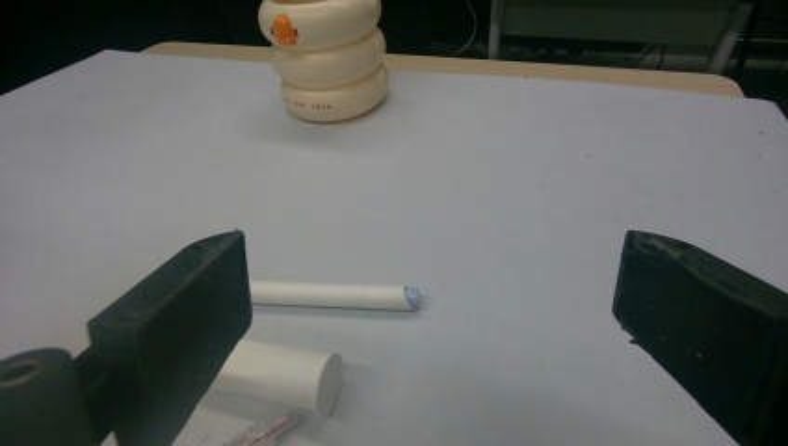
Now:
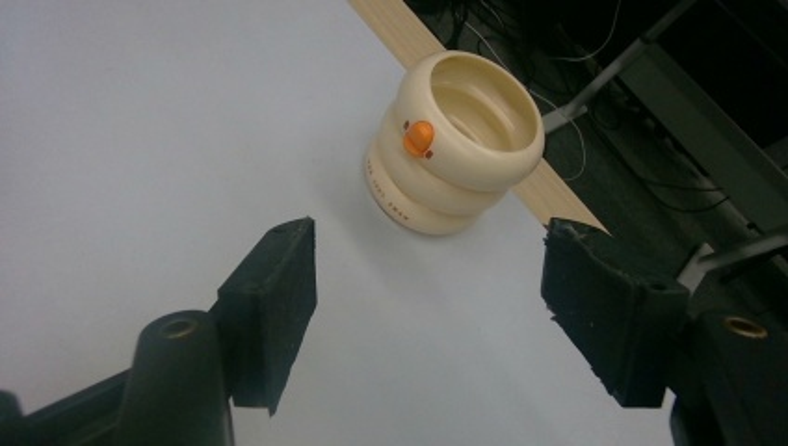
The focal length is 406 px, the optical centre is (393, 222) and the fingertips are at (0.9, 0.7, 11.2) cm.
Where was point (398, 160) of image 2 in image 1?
[290, 64]
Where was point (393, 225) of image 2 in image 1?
[329, 127]
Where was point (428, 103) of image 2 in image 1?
[273, 6]
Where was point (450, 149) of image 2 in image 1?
[306, 19]
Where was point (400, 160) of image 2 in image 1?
[291, 63]
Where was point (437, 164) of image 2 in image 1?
[309, 36]
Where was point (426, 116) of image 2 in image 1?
[277, 12]
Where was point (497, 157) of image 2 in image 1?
[341, 3]
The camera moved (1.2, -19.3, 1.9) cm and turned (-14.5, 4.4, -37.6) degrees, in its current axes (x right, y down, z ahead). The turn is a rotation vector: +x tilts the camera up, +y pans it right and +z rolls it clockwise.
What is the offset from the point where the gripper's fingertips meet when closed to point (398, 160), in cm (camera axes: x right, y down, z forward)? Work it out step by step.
Match in image 1: (290, 64)
Lens distortion: small
Corrected for the turn = (290, 64) rotated by (14.5, -4.4, 37.6) degrees = (415, -115)
Disparity in y = -115 - 160 = -275 px
Pixels from centre = -115 - 222 = -337 px
Depth = (focal length · move down - pixels from centre · move ahead) / disparity = (406 · (-19.3) - (-337) · 1.9) / (-275) = (-7835.8 - (-640.3)) / (-275) = -7195.5 / (-275) = 26.2 cm
Right of the camera = (x - centre x) · depth / focal length = (398 - 393) · 26.2 / 406 = 0.3 cm
Down from the camera = (y - centre y) · depth / focal length = (160 - 222) · 26.2 / 406 = -4.0 cm
From the fingertips = (right, down, depth) - fingertips = (0.3, -4.0, 26.2) - (0.9, 0.7, 11.2) = (-0.6, -4.7, 15.0) cm
Would the fingertips close on that exact spot? no
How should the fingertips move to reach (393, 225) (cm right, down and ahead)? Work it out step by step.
Match in image 1: (329, 127)
Lens distortion: small
Corrected for the turn = (329, 127) rotated by (14.5, -4.4, 37.6) degrees = (406, -18)
Disparity in y = -18 - 225 = -243 px
Pixels from centre = -18 - 222 = -240 px
Depth = (focal length · move down - pixels from centre · move ahead) / disparity = (406 · (-19.3) - (-240) · 1.9) / (-243) = (-7835.8 - (-456)) / (-243) = -7379.8 / (-243) = 30.4 cm
Right of the camera = (x - centre x) · depth / focal length = (393 - 393) · 30.4 / 406 = 0.0 cm
Down from the camera = (y - centre y) · depth / focal length = (225 - 222) · 30.4 / 406 = 0.2 cm
From the fingertips = (right, down, depth) - fingertips = (0.0, 0.2, 30.4) - (0.9, 0.7, 11.2) = (-0.9, -0.5, 19.2) cm
Would the fingertips close on that exact spot? no
